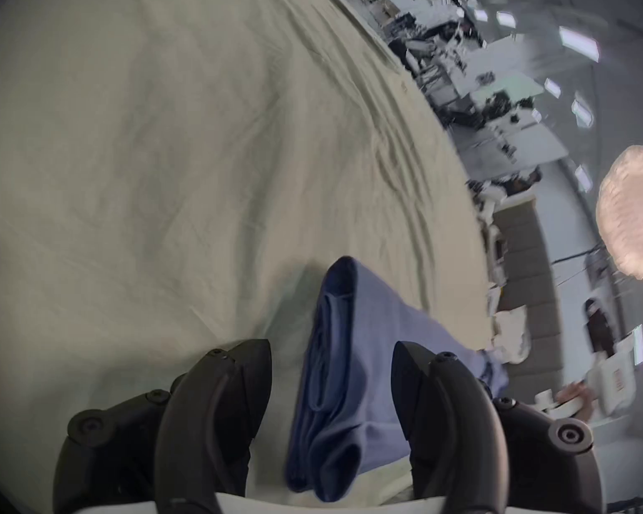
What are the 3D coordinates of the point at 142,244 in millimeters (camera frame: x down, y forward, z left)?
(-3, 61, 56)

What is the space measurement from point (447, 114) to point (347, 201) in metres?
2.891

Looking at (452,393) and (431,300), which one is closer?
(452,393)

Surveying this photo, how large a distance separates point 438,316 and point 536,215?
1.331 metres

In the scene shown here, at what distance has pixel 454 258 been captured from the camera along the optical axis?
353 millimetres

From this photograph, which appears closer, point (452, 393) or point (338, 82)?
point (452, 393)

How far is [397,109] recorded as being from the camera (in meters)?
0.289

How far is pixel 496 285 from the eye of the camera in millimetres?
819

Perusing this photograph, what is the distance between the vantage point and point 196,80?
0.078 m

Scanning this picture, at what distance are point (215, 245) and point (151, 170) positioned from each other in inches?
1.43

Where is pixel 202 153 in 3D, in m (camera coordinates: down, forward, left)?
(-0.040, 0.080, 0.048)

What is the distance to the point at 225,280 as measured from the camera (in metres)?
0.082

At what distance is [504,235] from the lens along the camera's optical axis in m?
1.071

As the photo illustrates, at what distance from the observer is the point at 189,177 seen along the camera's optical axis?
0.076 m

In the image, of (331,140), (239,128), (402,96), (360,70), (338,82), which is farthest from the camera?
(402,96)

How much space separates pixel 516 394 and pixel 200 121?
127.3 centimetres

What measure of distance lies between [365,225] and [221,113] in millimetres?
111

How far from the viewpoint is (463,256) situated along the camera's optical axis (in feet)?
1.417

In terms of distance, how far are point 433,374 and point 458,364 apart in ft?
0.038

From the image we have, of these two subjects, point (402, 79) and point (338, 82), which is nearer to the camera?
point (338, 82)

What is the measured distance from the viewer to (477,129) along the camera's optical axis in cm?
207.1

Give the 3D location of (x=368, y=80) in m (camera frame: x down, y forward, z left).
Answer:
(-0.219, 0.234, -0.056)

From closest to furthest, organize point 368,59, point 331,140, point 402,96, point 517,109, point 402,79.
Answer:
point 331,140, point 368,59, point 402,96, point 402,79, point 517,109
